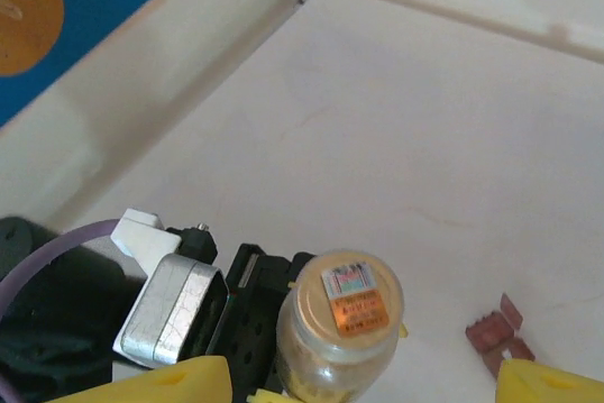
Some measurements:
Query: Relative to the bottle located at [339, 326], is the containers located at [494, 332] on the left or the right in the image?
Result: Right.
Query: Can you tell me whether moving the gripper 17 cm forward would bring its fingertips beyond the containers located at [494, 332]? Reply YES or NO.
Result: NO.
Query: The bottle located at [339, 326] is staying where it is; to get the containers located at [494, 332] there, must it go farther from the camera or closer to it?
Result: Closer.
